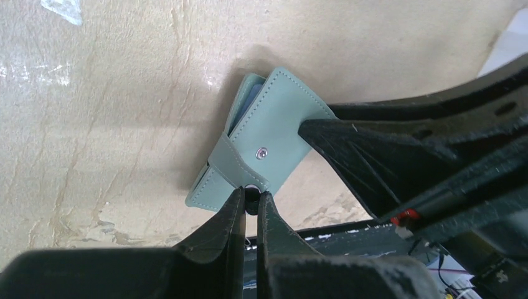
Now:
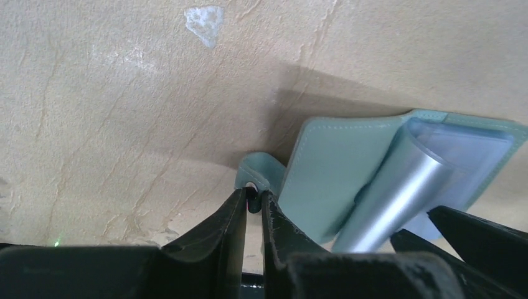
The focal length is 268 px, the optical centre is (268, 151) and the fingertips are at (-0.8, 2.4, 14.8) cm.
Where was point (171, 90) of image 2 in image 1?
[51, 75]
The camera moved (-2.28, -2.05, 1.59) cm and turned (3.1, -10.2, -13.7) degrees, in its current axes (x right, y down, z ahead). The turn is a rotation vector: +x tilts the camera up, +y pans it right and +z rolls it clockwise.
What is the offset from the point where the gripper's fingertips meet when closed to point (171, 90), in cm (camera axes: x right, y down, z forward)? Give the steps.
Same point in image 1: (51, 75)
Lens distortion: small
Without the rotation = (51, 75) rotated by (-3.1, 10.2, 13.7) degrees = (142, 60)
Parallax in y = 60 - 90 = -30 px
Pixels from centre = 60 - 151 = -91 px
Depth = (focal length * move down - pixels from centre * move ahead) / parallax = (268 * (-2.05) - (-91) * 1.59) / (-30) = (-549.4 - (-144.69)) / (-30) = -404.71 / (-30) = 13.5 cm
Right of the camera = (x - centre x) * depth / focal length = (171 - 268) * 13.5 / 268 = -4.9 cm
Down from the camera = (y - centre y) * depth / focal length = (90 - 151) * 13.5 / 268 = -3.1 cm
From the fingertips = (right, down, depth) - fingertips = (-4.9, -3.1, 13.5) - (-0.8, 2.4, 14.8) = (-4.1, -5.5, -1.3) cm
Between the fingers? no
